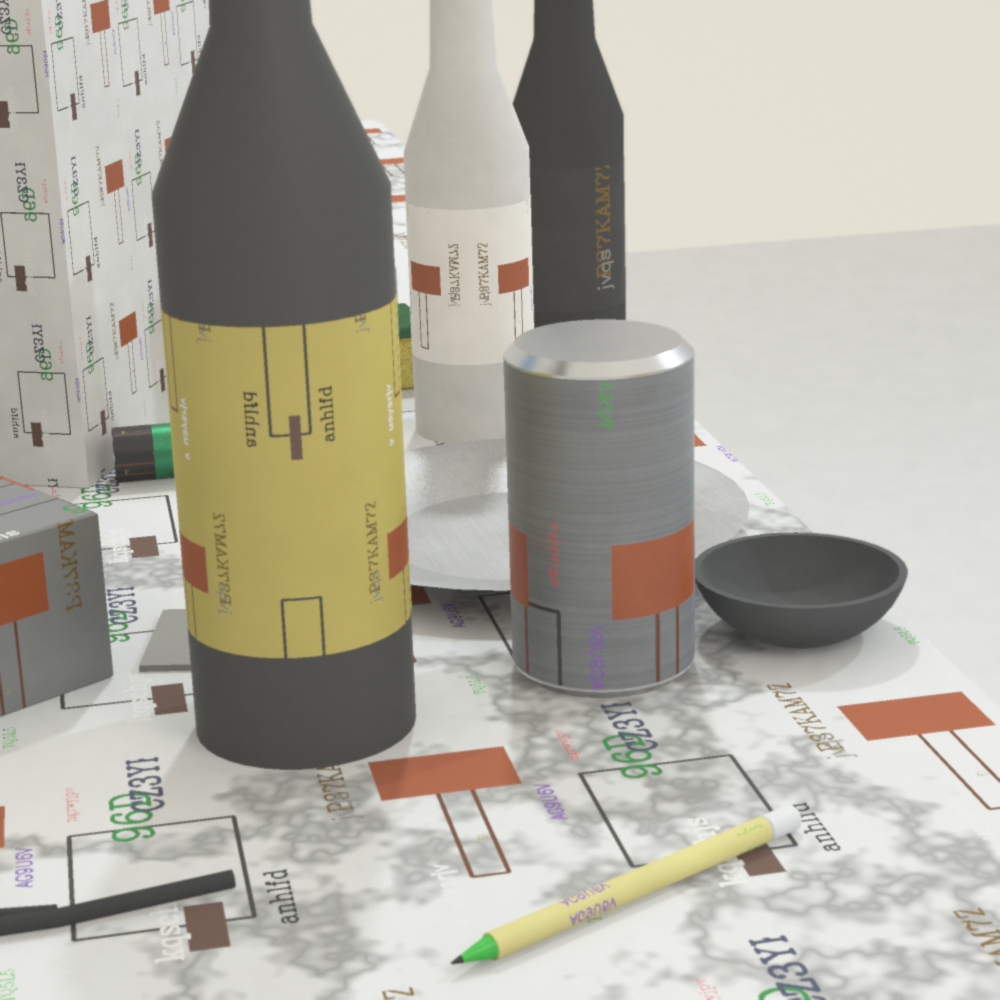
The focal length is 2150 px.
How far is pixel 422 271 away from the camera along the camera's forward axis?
1023mm

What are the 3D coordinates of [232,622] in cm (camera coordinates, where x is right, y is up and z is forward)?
(-8.7, -4.0, 69.6)

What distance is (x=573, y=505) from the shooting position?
0.729m

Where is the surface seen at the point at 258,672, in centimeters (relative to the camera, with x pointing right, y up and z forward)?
(-7.8, -5.6, 69.8)

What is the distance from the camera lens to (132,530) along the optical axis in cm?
93.8

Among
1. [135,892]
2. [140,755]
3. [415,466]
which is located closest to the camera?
[135,892]

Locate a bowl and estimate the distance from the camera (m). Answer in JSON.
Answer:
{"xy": [800, 582], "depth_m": 0.831}

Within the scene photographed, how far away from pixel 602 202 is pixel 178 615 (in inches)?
14.95

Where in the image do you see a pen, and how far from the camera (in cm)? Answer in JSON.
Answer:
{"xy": [631, 886], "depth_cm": 61.5}

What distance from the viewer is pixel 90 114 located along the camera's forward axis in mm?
976

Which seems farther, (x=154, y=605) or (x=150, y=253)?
(x=150, y=253)

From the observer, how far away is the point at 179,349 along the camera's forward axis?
0.676 metres

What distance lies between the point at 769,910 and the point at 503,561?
11.37 inches

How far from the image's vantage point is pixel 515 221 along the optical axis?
1.015 meters

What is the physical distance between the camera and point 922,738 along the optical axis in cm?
71.6

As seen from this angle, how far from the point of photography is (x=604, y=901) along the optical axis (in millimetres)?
609

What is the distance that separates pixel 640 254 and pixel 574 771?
4.982m

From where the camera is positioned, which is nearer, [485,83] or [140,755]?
[140,755]

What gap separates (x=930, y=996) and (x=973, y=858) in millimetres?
79
